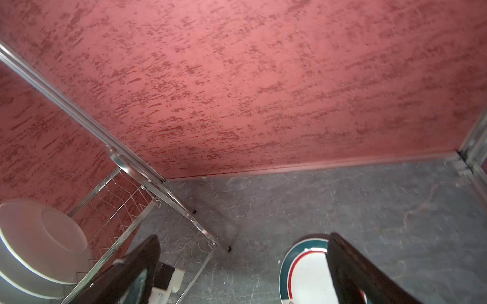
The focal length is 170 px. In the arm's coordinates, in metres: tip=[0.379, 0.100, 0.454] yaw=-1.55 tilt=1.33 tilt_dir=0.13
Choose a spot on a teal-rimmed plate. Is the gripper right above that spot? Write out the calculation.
Teal-rimmed plate: pixel (306, 273)
Where the gripper would land: below the image
Offset right in the image: about -0.017 m
Offset up in the image: about 0.083 m
Image right, in the arm's axes = (cos(yaw), sin(yaw)) = (cos(-1.55), sin(-1.55)) = (0.021, -1.000)
Image up, in the arm's axes = (-sin(yaw), cos(yaw)) = (1.000, 0.021)
Move = offset right * image right + offset up * image up = -0.017 * (0.021, -1.000) + 0.083 * (1.000, 0.021) = (0.083, 0.019) m
New position = tip + move = (0.379, 0.100) + (0.083, 0.019) = (0.462, 0.119) m
Distance to move = sqrt(0.083^2 + 0.019^2) = 0.085 m
Lined up (within 0.02 m)? 0.085 >= 0.02, so no
